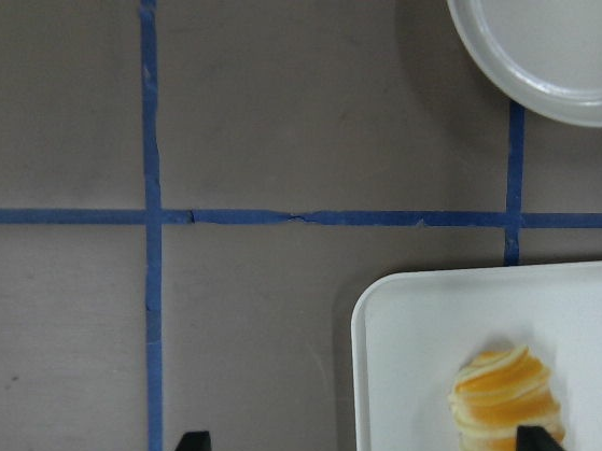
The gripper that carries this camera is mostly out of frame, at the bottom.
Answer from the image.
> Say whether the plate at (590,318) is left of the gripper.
No.
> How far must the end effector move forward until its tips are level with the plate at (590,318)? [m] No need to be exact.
About 0.18m.
